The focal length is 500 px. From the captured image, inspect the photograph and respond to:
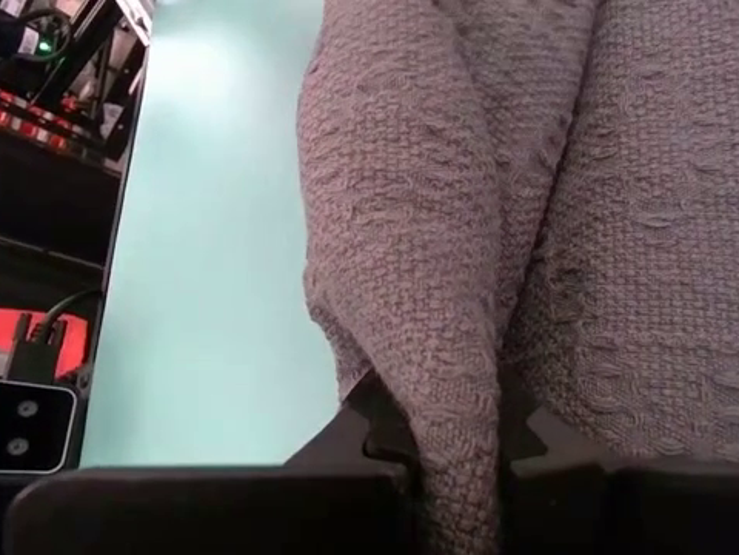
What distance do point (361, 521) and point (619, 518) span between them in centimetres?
2.3

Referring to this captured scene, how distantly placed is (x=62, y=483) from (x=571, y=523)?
45mm

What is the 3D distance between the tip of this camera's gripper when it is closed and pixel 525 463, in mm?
50

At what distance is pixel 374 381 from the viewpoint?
0.082 metres

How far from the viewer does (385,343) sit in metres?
0.085

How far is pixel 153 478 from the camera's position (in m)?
0.035

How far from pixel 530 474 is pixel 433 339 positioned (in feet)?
0.097

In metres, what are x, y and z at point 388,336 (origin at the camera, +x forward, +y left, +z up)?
(0.085, -0.003, -0.010)

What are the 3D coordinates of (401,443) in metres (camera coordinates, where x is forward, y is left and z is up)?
(0.065, -0.004, -0.022)

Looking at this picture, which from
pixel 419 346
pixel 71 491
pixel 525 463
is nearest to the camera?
pixel 71 491

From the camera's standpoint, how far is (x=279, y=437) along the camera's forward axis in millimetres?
159

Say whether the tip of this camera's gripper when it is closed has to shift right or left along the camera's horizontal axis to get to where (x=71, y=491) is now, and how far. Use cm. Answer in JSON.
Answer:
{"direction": "left", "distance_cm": 3.2}

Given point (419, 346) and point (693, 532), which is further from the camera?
point (419, 346)

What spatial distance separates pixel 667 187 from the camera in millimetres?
110

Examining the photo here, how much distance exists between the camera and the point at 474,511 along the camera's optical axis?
0.068 meters

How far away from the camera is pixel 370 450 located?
0.199ft

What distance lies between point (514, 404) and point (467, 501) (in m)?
0.016

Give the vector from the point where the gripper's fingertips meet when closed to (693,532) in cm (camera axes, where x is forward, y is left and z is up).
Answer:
(-7.4, -1.2, 0.1)

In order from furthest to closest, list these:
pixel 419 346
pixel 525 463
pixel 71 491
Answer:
pixel 419 346 > pixel 525 463 > pixel 71 491

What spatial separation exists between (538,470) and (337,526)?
0.031 m

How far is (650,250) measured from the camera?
10.7 centimetres

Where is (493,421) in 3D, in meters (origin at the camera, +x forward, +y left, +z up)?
(0.071, -0.018, -0.021)

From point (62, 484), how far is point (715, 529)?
0.046 metres

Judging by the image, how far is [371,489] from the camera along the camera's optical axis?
3.7 centimetres

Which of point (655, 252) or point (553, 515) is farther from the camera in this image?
point (655, 252)

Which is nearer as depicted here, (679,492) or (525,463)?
(679,492)
